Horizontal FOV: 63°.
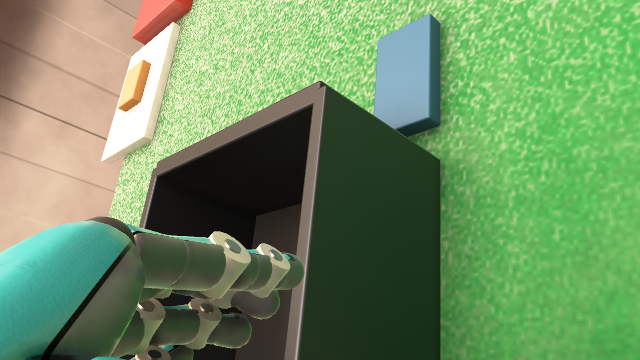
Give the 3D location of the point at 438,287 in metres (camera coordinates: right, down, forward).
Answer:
(0.070, 0.064, 0.307)

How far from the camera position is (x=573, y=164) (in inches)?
10.96

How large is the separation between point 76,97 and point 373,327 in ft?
6.057

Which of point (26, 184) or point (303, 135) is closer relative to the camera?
point (303, 135)

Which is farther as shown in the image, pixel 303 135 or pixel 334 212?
pixel 303 135

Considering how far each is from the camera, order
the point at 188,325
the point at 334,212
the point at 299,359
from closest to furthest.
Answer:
the point at 188,325, the point at 299,359, the point at 334,212

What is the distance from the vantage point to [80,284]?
0.066m

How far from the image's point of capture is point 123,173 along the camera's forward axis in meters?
0.759

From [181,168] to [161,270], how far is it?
0.954ft

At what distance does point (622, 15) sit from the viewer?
288mm

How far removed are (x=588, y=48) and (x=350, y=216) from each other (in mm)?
169

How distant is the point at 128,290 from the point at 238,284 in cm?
4.3

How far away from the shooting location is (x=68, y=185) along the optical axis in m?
1.746

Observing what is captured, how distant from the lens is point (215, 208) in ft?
1.394

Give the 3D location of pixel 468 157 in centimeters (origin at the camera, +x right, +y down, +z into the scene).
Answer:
(9.4, -1.4, 32.9)

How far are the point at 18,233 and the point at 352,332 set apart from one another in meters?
1.661

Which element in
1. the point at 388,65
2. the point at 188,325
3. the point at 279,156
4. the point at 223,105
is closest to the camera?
the point at 188,325

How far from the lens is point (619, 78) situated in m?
0.277

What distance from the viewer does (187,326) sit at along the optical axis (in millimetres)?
126

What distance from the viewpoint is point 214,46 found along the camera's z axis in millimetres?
683

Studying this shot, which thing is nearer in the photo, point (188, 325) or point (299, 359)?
point (188, 325)

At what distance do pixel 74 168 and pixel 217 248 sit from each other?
6.098 ft

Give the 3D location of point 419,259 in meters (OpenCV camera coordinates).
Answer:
(0.058, 0.046, 0.300)
